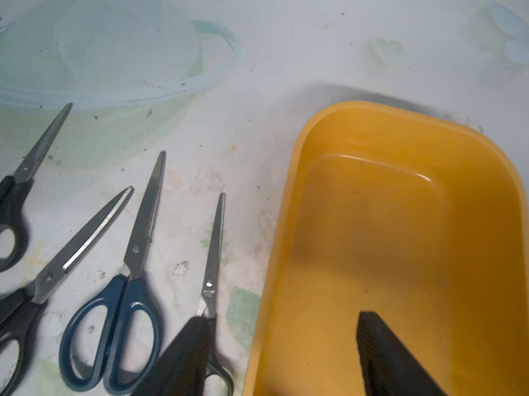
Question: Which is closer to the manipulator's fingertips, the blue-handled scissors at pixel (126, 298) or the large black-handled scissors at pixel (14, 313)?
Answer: blue-handled scissors

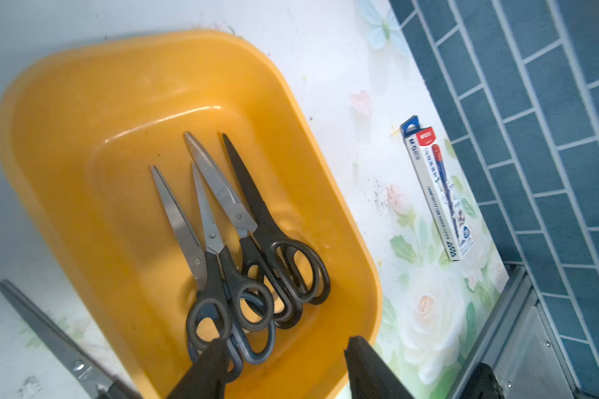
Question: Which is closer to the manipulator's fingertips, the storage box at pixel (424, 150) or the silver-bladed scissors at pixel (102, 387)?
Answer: silver-bladed scissors

